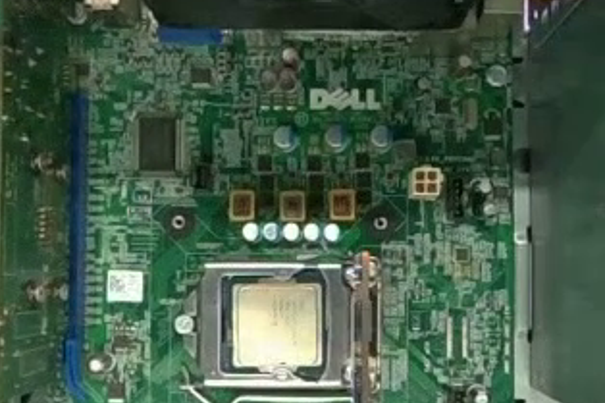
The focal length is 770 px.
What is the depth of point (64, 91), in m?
0.266
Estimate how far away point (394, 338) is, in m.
0.284
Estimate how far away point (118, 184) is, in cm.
28.5
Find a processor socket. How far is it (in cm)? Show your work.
Pixel: (274, 321)
Endpoints: (274, 265), (274, 388)
Size in the image = 388 - 265 = 123 px
Physical size ≈ 4.5 cm
Depth = focal length × physical size / size in the image = 770 × 4.5 / 123 = 28.2 cm
